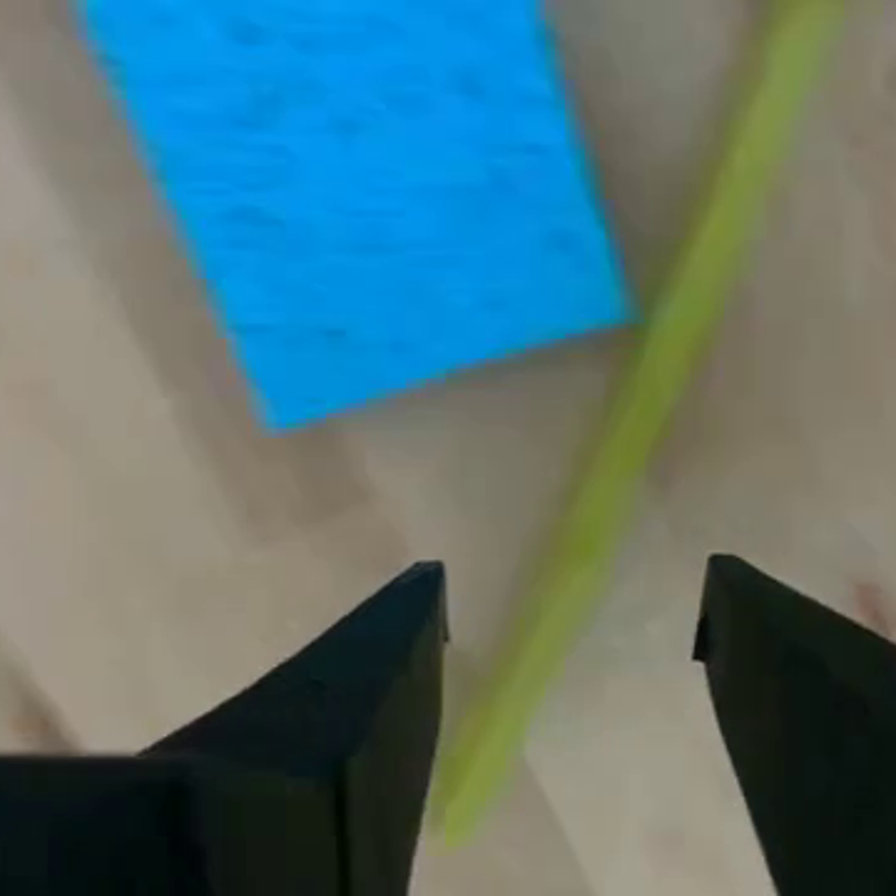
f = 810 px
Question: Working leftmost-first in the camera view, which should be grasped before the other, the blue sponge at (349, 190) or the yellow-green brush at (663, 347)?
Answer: the blue sponge

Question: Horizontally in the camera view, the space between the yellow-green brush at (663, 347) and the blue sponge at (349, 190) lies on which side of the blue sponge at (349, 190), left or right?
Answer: right

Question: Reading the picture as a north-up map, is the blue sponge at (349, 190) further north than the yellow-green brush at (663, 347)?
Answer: yes

